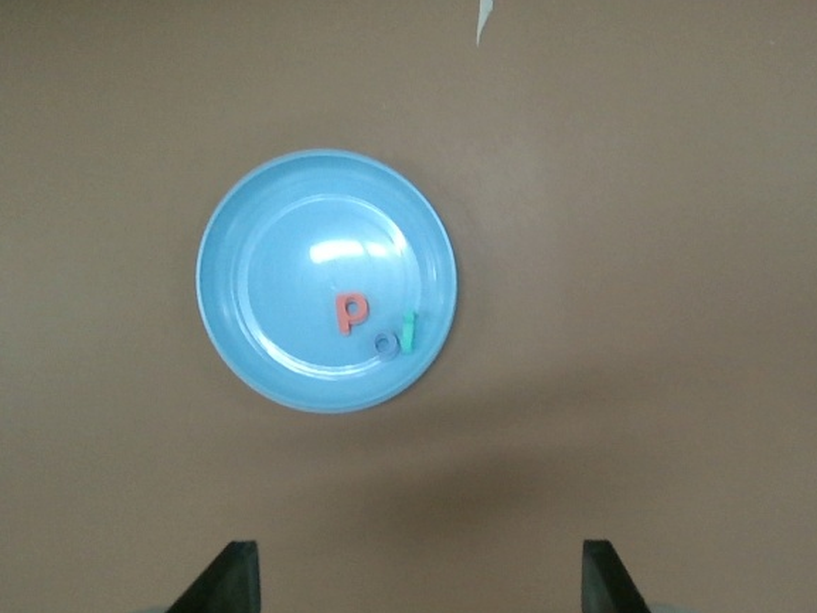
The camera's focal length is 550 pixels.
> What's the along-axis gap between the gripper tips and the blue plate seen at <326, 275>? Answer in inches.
11.0 inches.
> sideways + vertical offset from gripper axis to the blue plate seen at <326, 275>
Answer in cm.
It's 9.4 centimeters to the left and 9.3 centimeters up in the gripper's frame.
